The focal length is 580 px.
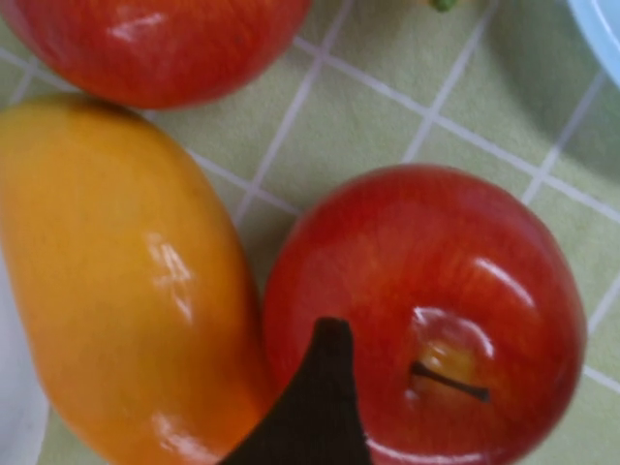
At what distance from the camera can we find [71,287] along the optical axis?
0.144m

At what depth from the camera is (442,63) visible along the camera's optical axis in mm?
182

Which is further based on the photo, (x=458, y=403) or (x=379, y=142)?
(x=379, y=142)

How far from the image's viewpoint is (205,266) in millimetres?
149

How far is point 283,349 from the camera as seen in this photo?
14.0 centimetres

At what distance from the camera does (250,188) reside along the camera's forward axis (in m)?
0.192

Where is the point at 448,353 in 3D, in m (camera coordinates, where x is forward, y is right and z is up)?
(0.125, 0.030, -0.024)

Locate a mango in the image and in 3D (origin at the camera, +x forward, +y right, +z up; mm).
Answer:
(127, 281), at (143, -44, -10)

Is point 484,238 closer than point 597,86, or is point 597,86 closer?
point 484,238

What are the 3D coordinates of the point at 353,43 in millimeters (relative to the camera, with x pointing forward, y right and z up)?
(182, 15, 61)

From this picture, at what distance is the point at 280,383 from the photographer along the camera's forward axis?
14.5 cm

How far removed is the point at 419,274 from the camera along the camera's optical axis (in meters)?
0.123

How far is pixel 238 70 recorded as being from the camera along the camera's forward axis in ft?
0.441

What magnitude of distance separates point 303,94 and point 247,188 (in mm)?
35

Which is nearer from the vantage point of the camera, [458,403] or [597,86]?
[458,403]

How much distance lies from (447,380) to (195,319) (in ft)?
0.204

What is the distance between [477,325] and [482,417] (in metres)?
0.021

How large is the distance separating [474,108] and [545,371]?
91mm
